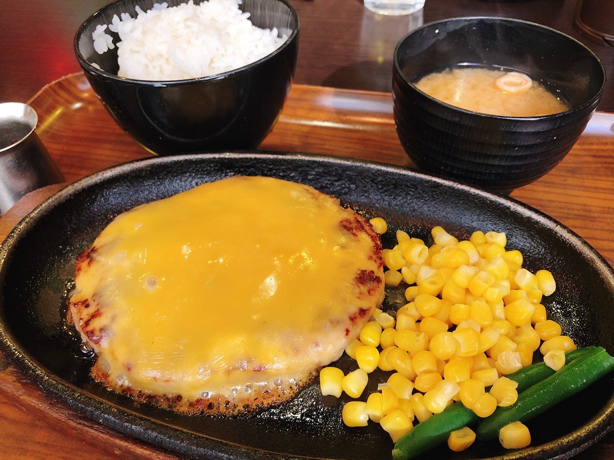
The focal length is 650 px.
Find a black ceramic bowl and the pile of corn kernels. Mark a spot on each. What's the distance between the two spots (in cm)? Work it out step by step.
Black ceramic bowl: pixel (484, 133), depth ≈ 31.1 cm
Pile of corn kernels: pixel (448, 331), depth ≈ 28.6 cm
Offset in the image plane ≈ 9.4 cm
Depth offset = 31.1 - 28.6 = 2.5 cm
Straight-line distance = √(offset in the image plane² + depth offset²) = √(9.4² + 2.5²) = 9.7 cm
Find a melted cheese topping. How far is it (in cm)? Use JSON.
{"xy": [225, 289], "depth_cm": 27.8}
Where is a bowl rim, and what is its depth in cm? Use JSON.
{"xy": [490, 115], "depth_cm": 30.4}
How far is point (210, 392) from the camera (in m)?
0.266
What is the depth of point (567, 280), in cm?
30.2
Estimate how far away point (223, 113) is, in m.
0.339
